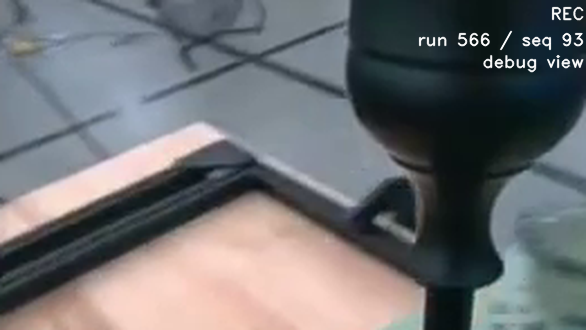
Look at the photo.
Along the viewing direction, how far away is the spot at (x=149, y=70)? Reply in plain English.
Approximately 3.58 m.
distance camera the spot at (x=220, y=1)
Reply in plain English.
Roughly 3.92 m.
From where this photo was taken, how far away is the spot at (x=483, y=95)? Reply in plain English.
The depth is 0.07 m.
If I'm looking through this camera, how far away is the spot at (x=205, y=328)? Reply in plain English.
Around 0.55 m.
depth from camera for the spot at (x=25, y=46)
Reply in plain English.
About 4.10 m.
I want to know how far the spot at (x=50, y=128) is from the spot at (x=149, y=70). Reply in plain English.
0.62 m
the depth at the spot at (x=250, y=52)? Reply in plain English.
It's roughly 3.61 m from the lens.
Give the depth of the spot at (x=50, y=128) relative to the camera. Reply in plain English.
Around 3.15 m.
